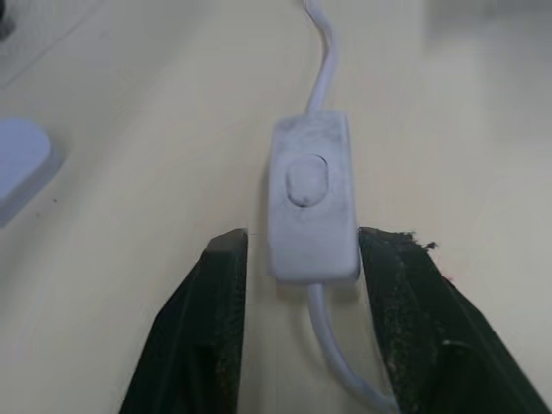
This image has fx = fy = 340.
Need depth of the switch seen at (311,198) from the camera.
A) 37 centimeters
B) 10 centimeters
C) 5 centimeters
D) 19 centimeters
B
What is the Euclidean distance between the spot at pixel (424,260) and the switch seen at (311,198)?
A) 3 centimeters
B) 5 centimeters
A
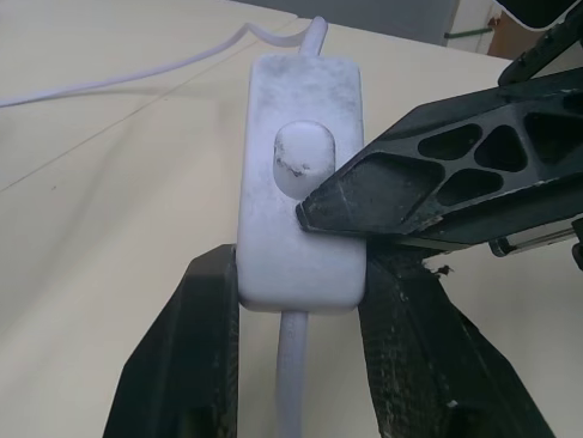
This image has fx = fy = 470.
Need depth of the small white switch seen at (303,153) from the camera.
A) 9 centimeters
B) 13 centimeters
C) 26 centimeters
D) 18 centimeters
A
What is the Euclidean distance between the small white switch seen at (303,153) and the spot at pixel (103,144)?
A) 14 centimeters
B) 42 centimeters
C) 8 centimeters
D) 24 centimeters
D
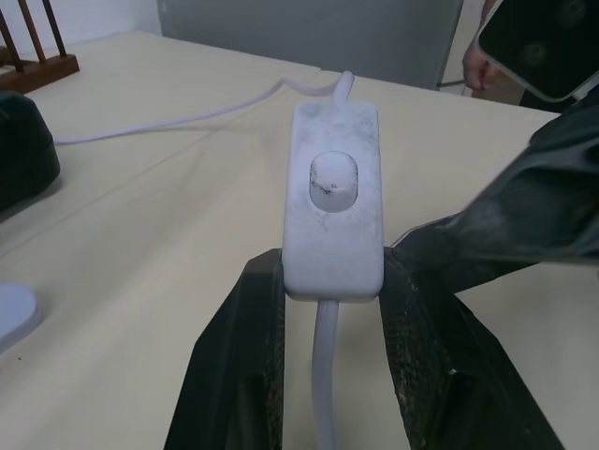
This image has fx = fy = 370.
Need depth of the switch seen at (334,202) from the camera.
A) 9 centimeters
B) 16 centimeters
A
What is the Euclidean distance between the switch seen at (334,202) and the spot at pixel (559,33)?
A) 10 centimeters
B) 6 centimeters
A
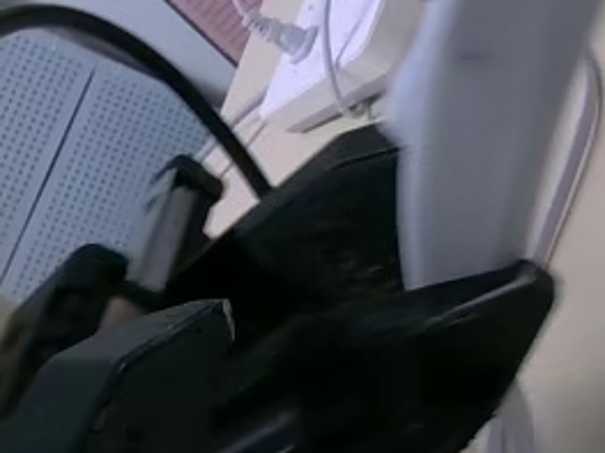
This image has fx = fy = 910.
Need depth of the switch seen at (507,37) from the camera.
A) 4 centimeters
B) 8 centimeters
B
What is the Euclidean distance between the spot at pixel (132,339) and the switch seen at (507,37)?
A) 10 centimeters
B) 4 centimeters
B
